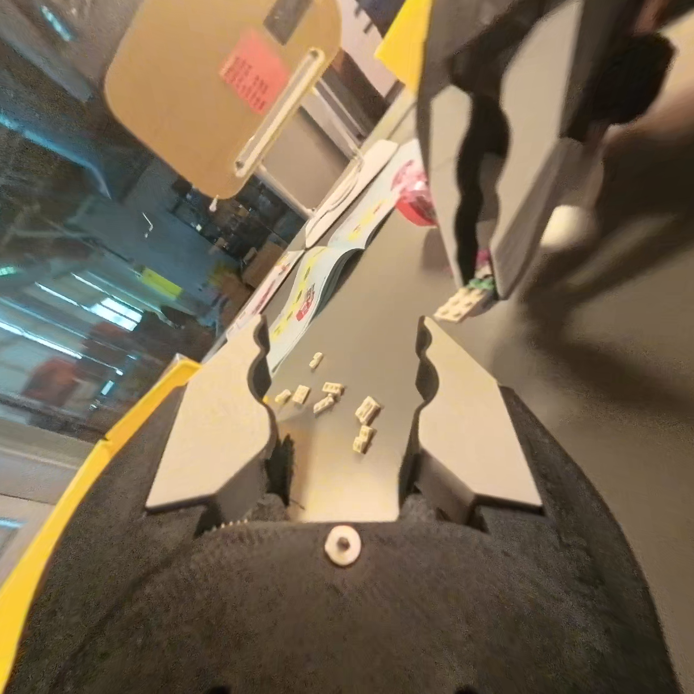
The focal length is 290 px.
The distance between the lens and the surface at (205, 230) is 178 in.
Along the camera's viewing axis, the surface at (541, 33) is 4 in out.
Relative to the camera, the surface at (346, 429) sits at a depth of 8 in.
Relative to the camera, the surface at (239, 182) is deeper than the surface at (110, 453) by 4 in.
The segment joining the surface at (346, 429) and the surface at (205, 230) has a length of 204 in.
